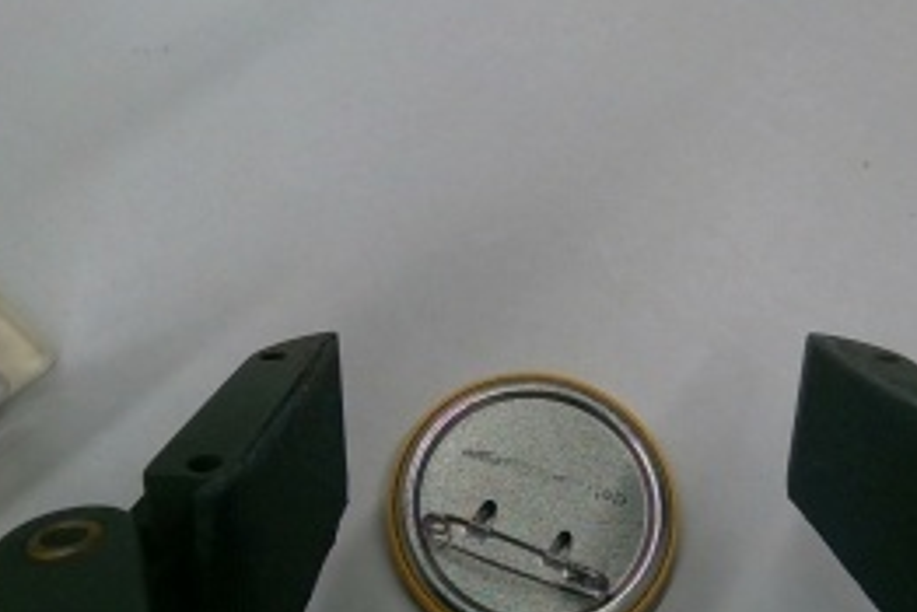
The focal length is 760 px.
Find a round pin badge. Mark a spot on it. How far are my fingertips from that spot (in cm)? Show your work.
Where the fingertips would meet: at (589, 395), depth: about 11.2 cm
Round pin badge: at (533, 515), depth: about 11.7 cm
Ahead = object depth - fingertip depth = 11.7 - 11.2 = 0.5 cm
Right of the fingertips: about -0.8 cm
Down from the fingertips: about 1.9 cm
Distance = sqrt(ahead^2 + right^2 + down^2) = sqrt(0.5^2 + (-0.8)^2 + 1.9^2) = 2.1 cm
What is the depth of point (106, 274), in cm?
12.9
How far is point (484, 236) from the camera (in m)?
0.140
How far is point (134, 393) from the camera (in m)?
0.121
